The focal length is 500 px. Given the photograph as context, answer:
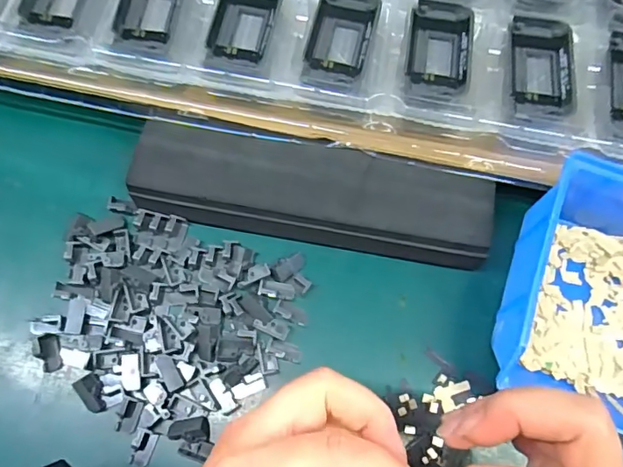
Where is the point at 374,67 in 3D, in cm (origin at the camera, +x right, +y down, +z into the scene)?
(3.7, -9.6, 30.4)

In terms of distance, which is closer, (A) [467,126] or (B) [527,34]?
(A) [467,126]

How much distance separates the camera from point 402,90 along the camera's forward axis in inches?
11.82

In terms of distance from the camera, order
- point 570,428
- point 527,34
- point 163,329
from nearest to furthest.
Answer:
1. point 570,428
2. point 163,329
3. point 527,34

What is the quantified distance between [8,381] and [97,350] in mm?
59

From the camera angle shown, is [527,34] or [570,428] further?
[527,34]

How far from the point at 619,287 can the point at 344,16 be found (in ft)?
0.78

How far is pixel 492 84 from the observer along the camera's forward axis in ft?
1.00

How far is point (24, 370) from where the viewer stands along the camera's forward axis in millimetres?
287

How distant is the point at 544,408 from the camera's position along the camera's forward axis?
17.1cm

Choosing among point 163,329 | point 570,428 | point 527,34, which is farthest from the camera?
point 527,34

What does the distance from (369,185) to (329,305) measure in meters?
0.08

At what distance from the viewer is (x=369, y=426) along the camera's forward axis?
0.618 feet

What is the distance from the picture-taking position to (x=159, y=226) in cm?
31.8

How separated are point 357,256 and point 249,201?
0.08m

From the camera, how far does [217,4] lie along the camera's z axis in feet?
1.05

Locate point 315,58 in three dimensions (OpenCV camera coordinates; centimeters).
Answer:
(0.2, -10.3, 30.8)

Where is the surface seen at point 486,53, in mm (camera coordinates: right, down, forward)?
(104, -105, 311)

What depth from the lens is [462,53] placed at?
12.30 inches

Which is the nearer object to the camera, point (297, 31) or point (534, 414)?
point (534, 414)

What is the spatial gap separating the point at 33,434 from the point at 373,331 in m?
0.21

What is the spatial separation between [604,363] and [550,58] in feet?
0.61

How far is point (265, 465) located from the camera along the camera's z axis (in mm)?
161
